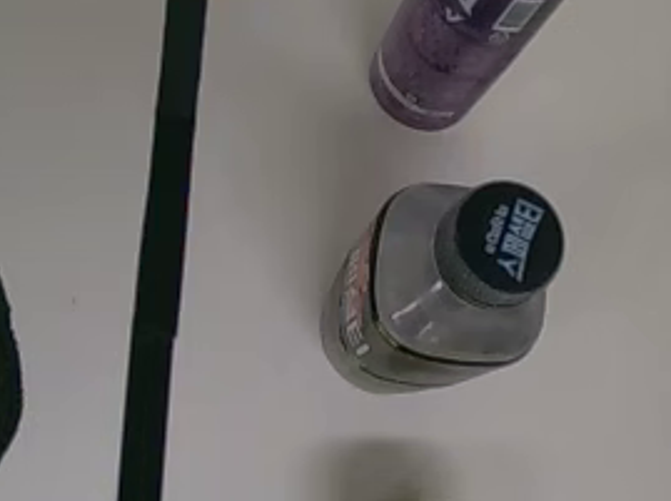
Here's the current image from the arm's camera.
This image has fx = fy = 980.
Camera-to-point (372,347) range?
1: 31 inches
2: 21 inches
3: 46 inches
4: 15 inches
4: 15 inches
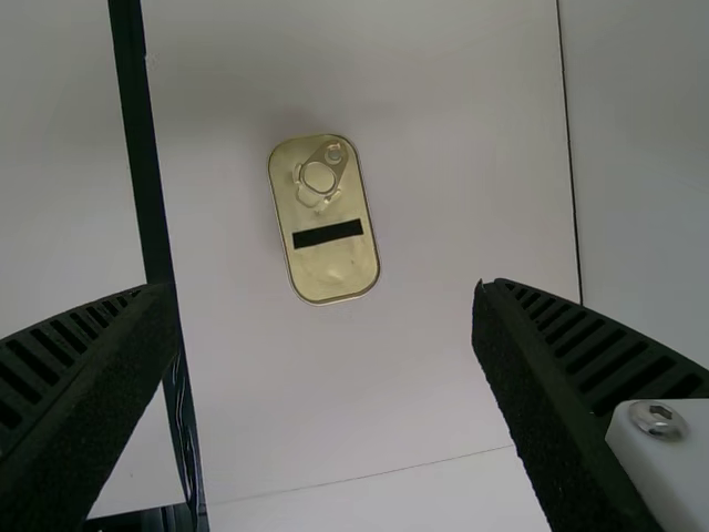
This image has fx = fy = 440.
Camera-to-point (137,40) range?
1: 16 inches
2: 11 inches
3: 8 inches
2: 11 inches
